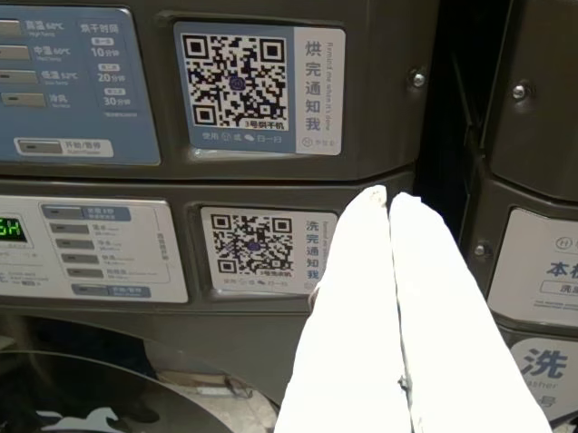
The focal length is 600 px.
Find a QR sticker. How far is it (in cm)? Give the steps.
Location: (234, 62)
Edges: (187, 82), (287, 82)
Apparent size = 287 − 187 = 100 px
True size ≈ 6.1 cm
Depth = focal length × true size ÷ apparent size = 600 × 6.1 ÷ 100 = 36.6 cm
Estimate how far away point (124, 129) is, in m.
0.38
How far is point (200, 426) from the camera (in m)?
0.64
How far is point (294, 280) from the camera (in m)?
0.48
